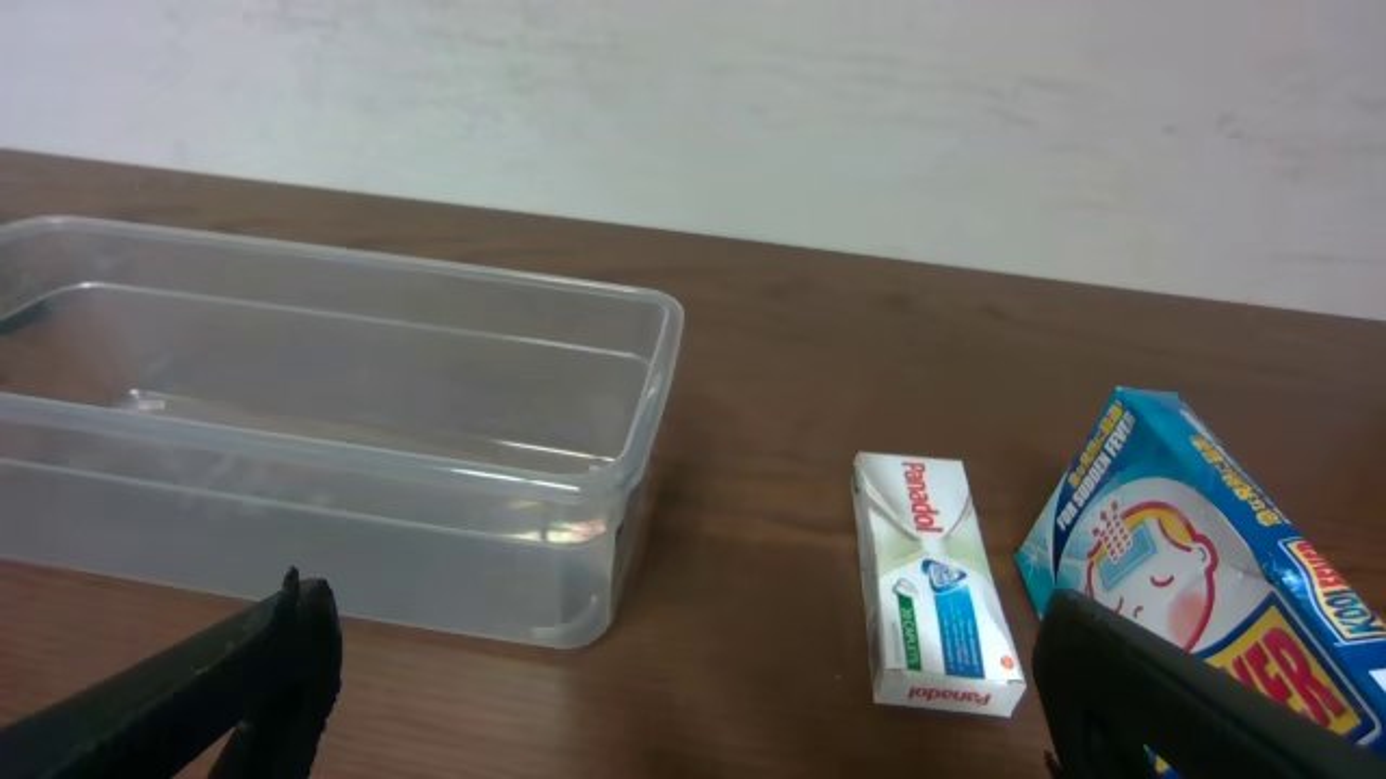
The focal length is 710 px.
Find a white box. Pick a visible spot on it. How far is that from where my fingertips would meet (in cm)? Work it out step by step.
Where the fingertips would meet: at (685, 644), depth ~ 9.5 cm
White box: at (945, 661), depth ~ 25.5 cm
Forward = object depth - fingertip depth = 25.5 - 9.5 = 16.0 cm
Right of the fingertips ~ 9.4 cm
Down from the fingertips ~ 6.5 cm
Straight-line distance = sqrt(forward**2 + right**2 + down**2) = sqrt(16.0**2 + 9.4**2 + 6.5**2) = 19.7 cm
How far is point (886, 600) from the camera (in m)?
0.275
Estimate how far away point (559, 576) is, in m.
0.247
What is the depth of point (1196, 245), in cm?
56.1
